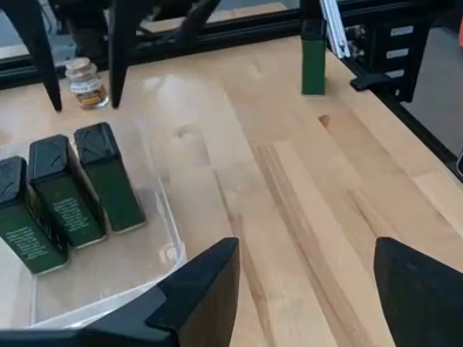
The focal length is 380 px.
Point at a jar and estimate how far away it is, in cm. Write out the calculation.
Location: (86, 83)
Edge pixels: (74, 59), (95, 107)
Size in pixels = √((95 - 74)² + (107 - 59)²) = 52 px
True size ≈ 6.5 cm
Distance from the camera = focal length × true size / size in pixels = 380 × 6.5 / 52 = 47.5 cm
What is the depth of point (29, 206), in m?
0.283
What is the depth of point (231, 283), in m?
0.093
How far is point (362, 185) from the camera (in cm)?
38.1
